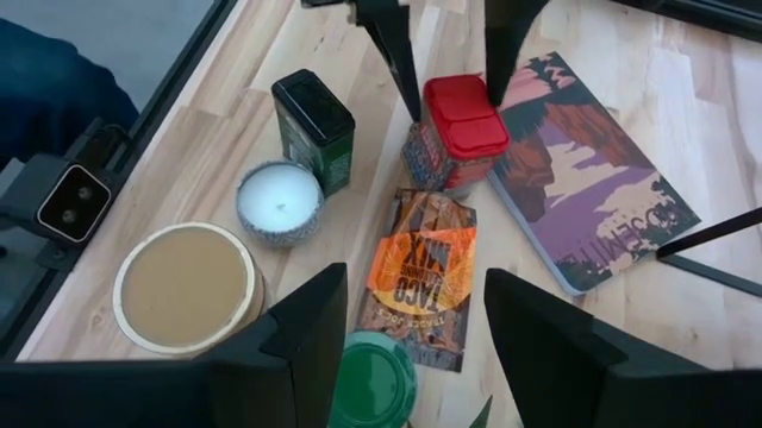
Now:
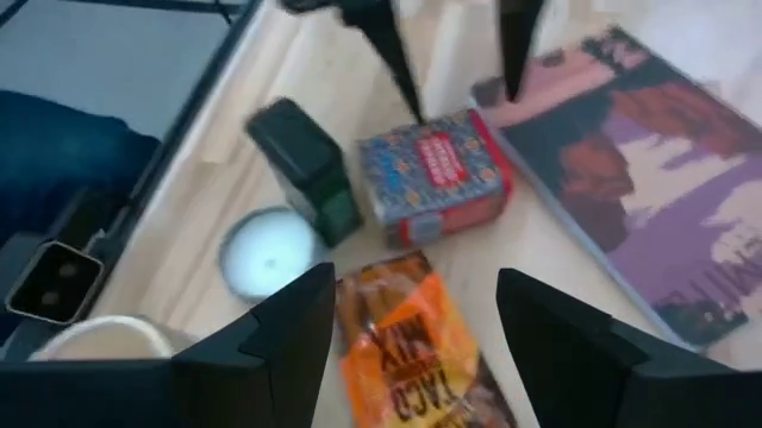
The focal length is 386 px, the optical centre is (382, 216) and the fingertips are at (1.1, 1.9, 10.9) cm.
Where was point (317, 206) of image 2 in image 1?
[325, 162]
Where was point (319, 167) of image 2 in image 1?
[334, 131]
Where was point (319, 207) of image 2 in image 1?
[327, 164]
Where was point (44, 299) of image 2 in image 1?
[65, 216]
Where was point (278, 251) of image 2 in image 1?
[287, 198]
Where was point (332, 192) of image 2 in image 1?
[340, 152]
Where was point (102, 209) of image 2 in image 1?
[110, 143]
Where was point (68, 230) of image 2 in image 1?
[83, 156]
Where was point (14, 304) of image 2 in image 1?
[43, 217]
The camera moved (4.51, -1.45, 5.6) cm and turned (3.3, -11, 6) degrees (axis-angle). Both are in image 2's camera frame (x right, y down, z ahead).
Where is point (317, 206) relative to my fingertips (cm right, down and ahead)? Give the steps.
Match in image 1: (325, 162)
Lens distortion: small
Without the rotation = (325, 162) rotated by (-3.3, 11, -6) degrees = (395, 187)
Disparity in x = 395 − 317 = 78 px
Pixels from centre = 395 − 382 = 13 px
Depth = (focal length × move right − pixels from centre × move ahead) / disparity = (386 × 4.51 − 13 × 5.6) / 78 = (1740.86 − 72.8) / 78 = 1668.06 / 78 = 21.4 cm
Right of the camera = (x − centre x) × depth / focal length = (317 − 382) × 21.4 / 386 = -3.6 cm
Down from the camera = (y − centre y) × depth / focal length = (206 − 216) × 21.4 / 386 = -0.6 cm
From the fingertips = (right, down, depth) − fingertips = (-3.6, -0.6, 21.4) − (1.1, 1.9, 10.9) = (-4.7, -2.5, 10.5) cm
Between the fingers? no
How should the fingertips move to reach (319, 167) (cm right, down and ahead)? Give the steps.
Match in image 1: (334, 131)
Lens distortion: small
Without the rotation = (334, 131) rotated by (-3.3, 11, -6) degrees = (401, 156)
Disparity in x = 401 − 319 = 82 px
Pixels from centre = 401 − 382 = 19 px
Depth = (focal length × move right − pixels from centre × move ahead) / disparity = (386 × 4.51 − 19 × 5.6) / 82 = (1740.86 − 106.4) / 82 = 1634.46 / 82 = 19.9 cm
Right of the camera = (x − centre x) × depth / focal length = (319 − 382) × 19.9 / 386 = -3.2 cm
Down from the camera = (y − centre y) × depth / focal length = (167 − 216) × 19.9 / 386 = -2.5 cm
From the fingertips = (right, down, depth) − fingertips = (-3.2, -2.5, 19.9) − (1.1, 1.9, 10.9) = (-4.3, -4.4, 9.0) cm
Between the fingers? no
